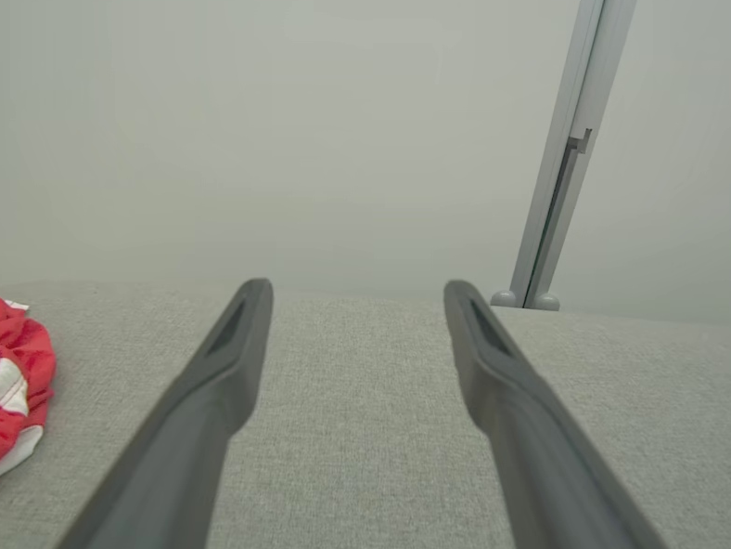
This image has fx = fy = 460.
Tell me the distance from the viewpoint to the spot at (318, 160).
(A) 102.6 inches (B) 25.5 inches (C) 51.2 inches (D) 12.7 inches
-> (B) 25.5 inches
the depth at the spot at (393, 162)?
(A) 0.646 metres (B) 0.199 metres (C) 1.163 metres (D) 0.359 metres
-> (A) 0.646 metres
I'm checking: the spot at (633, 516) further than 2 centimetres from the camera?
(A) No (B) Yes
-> (B) Yes
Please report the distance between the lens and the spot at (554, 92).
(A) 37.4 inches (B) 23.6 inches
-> (B) 23.6 inches
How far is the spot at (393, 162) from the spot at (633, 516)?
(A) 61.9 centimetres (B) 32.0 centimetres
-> (A) 61.9 centimetres
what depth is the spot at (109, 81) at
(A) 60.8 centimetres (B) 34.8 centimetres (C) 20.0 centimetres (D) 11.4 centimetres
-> (A) 60.8 centimetres
